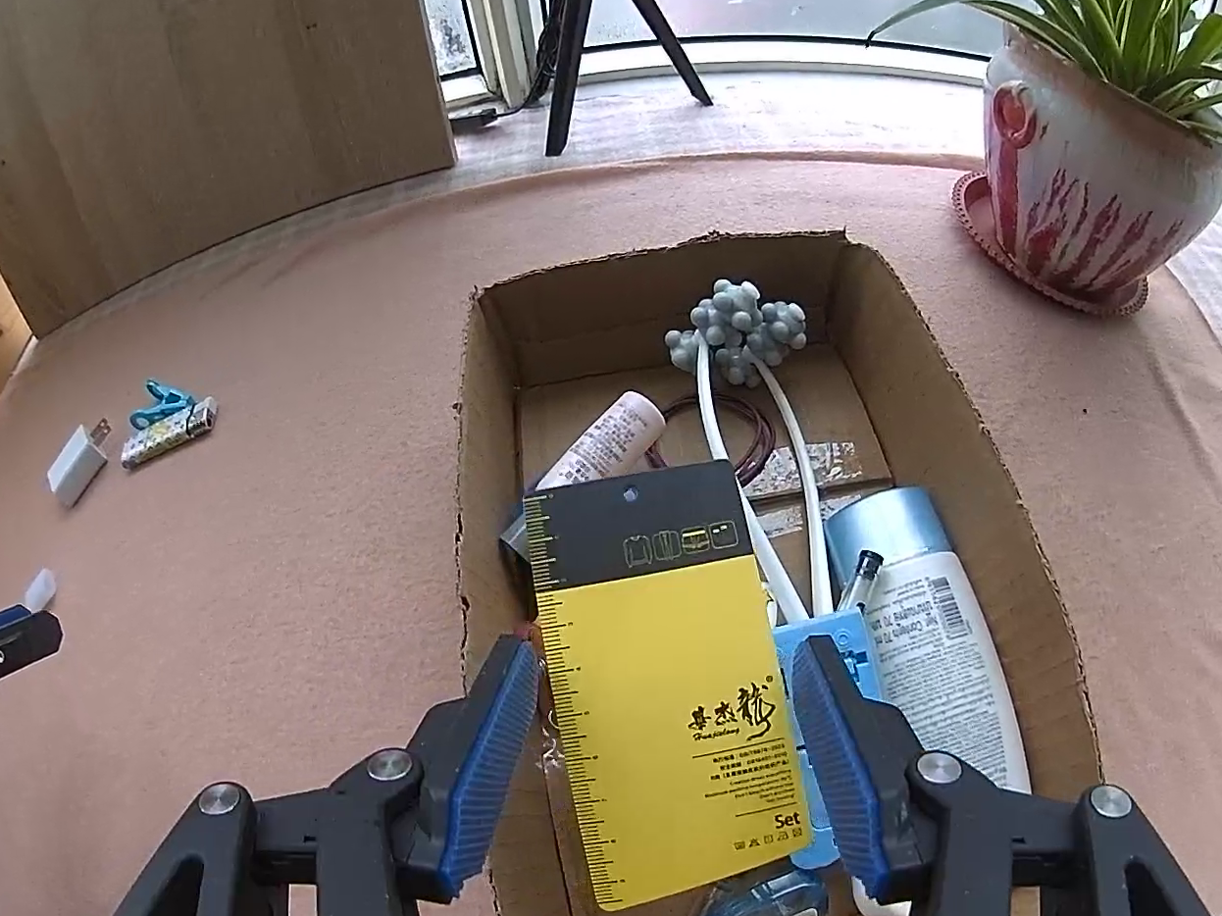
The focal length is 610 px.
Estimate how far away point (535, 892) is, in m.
0.144
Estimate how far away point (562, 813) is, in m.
0.184
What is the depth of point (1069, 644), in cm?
14.5
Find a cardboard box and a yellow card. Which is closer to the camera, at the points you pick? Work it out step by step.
Cardboard box: pixel (1002, 489), depth ≈ 17.4 cm
Yellow card: pixel (664, 695), depth ≈ 11.7 cm
Comparison: 11.7 < 17.4
Answer: yellow card
